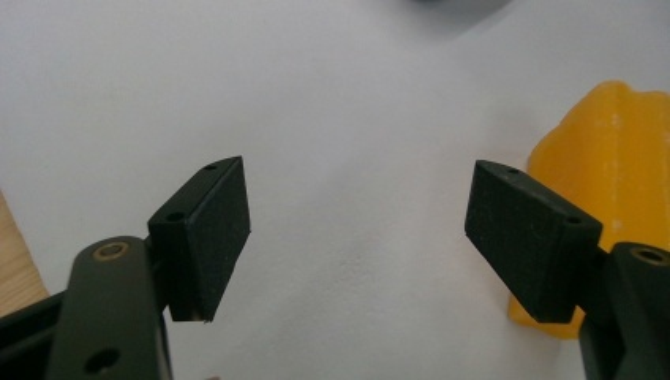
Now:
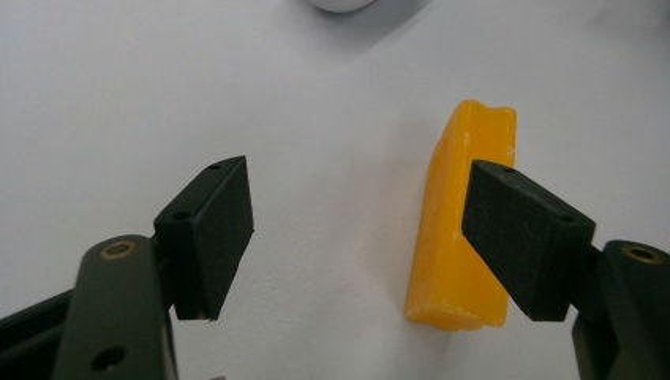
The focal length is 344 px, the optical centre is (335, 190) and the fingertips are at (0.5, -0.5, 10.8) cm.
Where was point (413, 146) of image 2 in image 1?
[510, 136]
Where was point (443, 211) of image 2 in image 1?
[588, 198]
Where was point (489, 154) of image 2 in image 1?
[640, 140]
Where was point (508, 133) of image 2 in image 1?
[663, 119]
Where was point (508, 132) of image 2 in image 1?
[662, 117]
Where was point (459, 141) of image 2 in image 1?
[604, 123]
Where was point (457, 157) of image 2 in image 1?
[604, 139]
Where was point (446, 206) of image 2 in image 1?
[591, 192]
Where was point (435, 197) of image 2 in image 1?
[560, 185]
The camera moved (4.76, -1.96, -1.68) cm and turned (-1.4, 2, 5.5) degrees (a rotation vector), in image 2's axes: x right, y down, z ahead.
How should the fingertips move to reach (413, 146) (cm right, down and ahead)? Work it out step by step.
In image 1: (510, 136)
Lens distortion: small
With the camera's turn undone = (510, 136) rotated by (1.4, -2, -5.5) degrees = (490, 113)
Parallax in x = 490 - 413 = 77 px
Pixels from centre = 490 - 335 = 155 px
Depth = (focal length * move right - pixels from centre * move ahead) / parallax = (344 * 4.76 - 155 * (-1.68)) / 77 = (1637.44 - (-260.4)) / 77 = 1897.84 / 77 = 24.6 cm
Right of the camera = (x - centre x) * depth / focal length = (413 - 335) * 24.6 / 344 = 5.6 cm
Down from the camera = (y - centre y) * depth / focal length = (146 - 190) * 24.6 / 344 = -3.1 cm
Offset = (right, down, depth) - fingertips = (5.6, -3.1, 24.6) - (0.5, -0.5, 10.8) = (5.1, -2.6, 13.8) cm
Between the fingers? no
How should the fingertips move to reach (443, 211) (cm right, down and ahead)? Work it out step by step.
In image 1: (588, 198)
Lens distortion: small
With the camera's turn undone = (588, 198) rotated by (1.4, -2, -5.5) degrees = (569, 166)
Parallax in x = 569 - 443 = 126 px
Pixels from centre = 569 - 335 = 234 px
Depth = (focal length * move right - pixels from centre * move ahead) / parallax = (344 * 4.76 - 234 * (-1.68)) / 126 = (1637.44 - (-393.12)) / 126 = 2030.56 / 126 = 16.1 cm
Right of the camera = (x - centre x) * depth / focal length = (443 - 335) * 16.1 / 344 = 5.1 cm
Down from the camera = (y - centre y) * depth / focal length = (211 - 190) * 16.1 / 344 = 1.0 cm
Offset = (right, down, depth) - fingertips = (5.1, 1.0, 16.1) - (0.5, -0.5, 10.8) = (4.6, 1.5, 5.3) cm
Between the fingers? no
